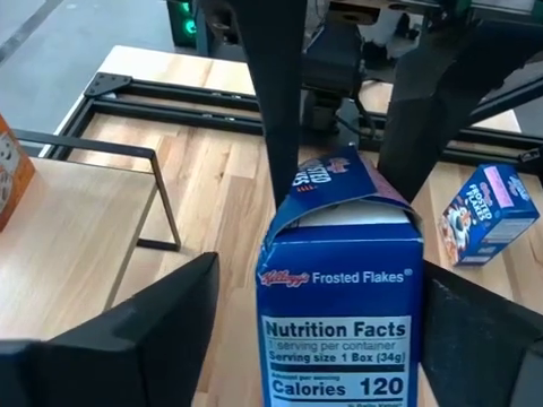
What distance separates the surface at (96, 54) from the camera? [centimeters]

210.3

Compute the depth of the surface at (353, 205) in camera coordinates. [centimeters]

9.2

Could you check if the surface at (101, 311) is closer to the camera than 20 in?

Yep.

